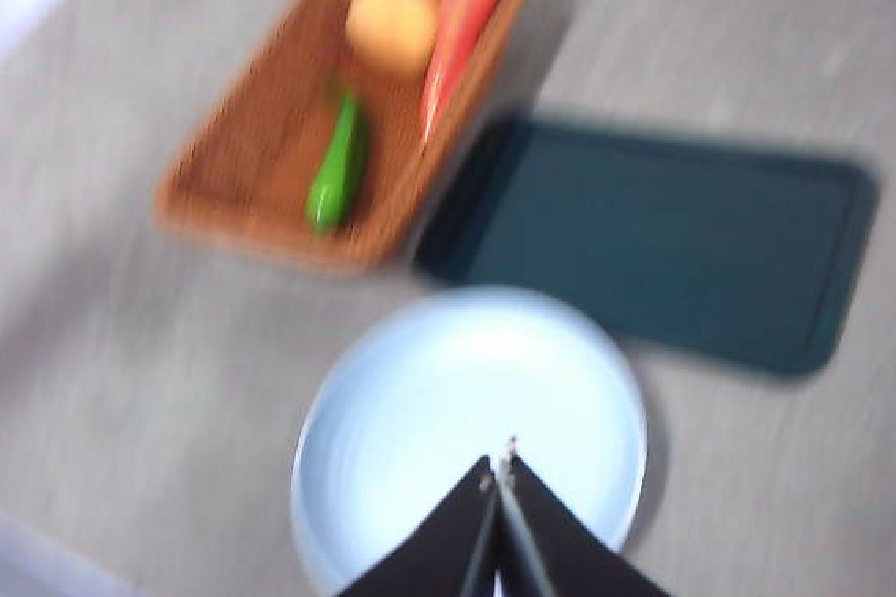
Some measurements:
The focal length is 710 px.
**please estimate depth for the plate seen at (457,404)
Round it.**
43 centimeters

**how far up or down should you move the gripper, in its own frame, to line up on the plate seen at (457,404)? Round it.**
Down: 12 centimeters

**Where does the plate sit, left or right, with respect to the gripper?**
Left

